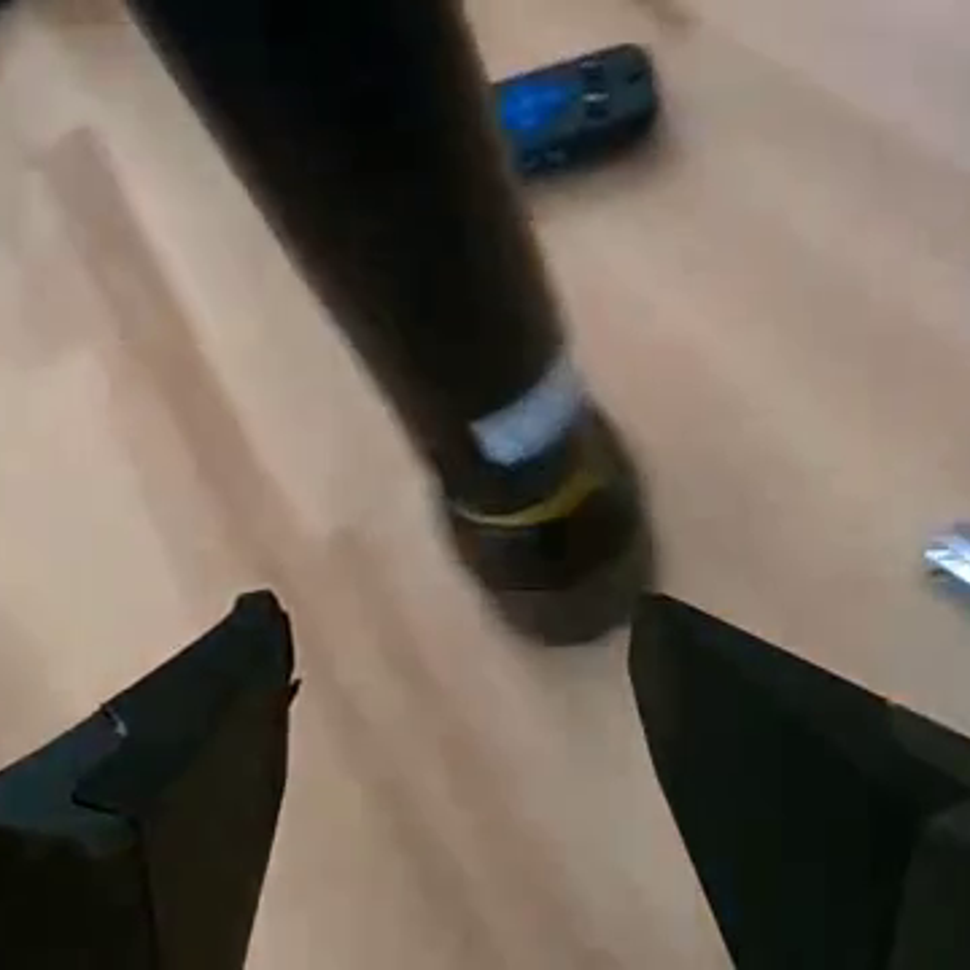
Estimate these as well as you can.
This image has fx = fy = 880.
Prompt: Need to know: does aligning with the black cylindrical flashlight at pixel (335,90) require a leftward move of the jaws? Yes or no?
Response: yes

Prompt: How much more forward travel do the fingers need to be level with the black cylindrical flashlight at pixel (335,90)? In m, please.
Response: I'd say 0.024 metres.

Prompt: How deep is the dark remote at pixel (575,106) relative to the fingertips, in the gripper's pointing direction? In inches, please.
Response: That'd be 8.7 inches.

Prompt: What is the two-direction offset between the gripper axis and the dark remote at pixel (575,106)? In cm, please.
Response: It's 5.2 centimetres to the right and 7.2 centimetres up in the gripper's frame.

